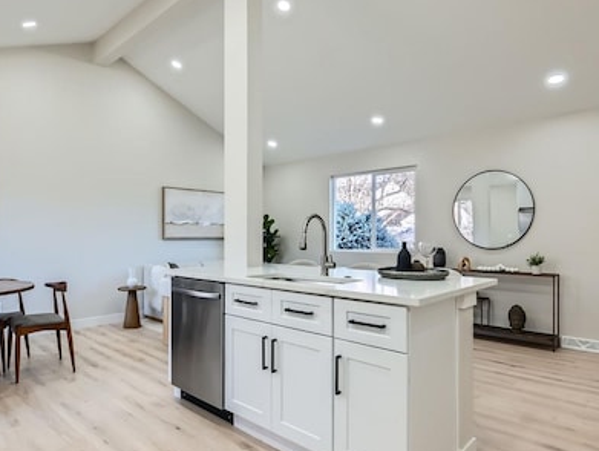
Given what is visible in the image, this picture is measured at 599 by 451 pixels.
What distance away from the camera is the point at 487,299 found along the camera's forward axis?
5342 millimetres

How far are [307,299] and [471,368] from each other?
912 mm

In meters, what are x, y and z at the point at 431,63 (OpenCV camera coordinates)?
(1.25, -1.59, 4.58)

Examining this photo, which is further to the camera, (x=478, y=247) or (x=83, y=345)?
(x=478, y=247)

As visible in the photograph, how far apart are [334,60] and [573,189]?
9.12 feet

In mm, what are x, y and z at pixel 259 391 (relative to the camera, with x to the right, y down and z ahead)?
(-236, 932, 2364)

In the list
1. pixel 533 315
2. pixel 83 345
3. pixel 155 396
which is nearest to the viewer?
pixel 155 396

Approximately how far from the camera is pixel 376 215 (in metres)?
6.41

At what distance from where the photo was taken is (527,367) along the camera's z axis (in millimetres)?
4117

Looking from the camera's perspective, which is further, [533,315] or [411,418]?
[533,315]

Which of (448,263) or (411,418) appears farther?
(448,263)

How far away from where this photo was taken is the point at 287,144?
677 centimetres

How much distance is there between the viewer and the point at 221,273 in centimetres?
274

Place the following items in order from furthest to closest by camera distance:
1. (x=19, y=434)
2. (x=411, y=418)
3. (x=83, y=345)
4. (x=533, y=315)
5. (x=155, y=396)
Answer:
1. (x=533, y=315)
2. (x=83, y=345)
3. (x=155, y=396)
4. (x=19, y=434)
5. (x=411, y=418)

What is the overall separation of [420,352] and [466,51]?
3.41m

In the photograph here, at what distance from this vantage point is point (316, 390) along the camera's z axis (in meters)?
2.10

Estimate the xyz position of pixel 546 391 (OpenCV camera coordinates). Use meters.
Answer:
(1.77, 1.24, 3.47)

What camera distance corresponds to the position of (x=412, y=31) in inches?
165

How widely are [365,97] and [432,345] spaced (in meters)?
3.84

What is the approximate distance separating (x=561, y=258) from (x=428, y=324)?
3.68m

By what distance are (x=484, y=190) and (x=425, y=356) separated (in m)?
3.93

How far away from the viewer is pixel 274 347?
90.0 inches

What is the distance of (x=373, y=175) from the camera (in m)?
6.46
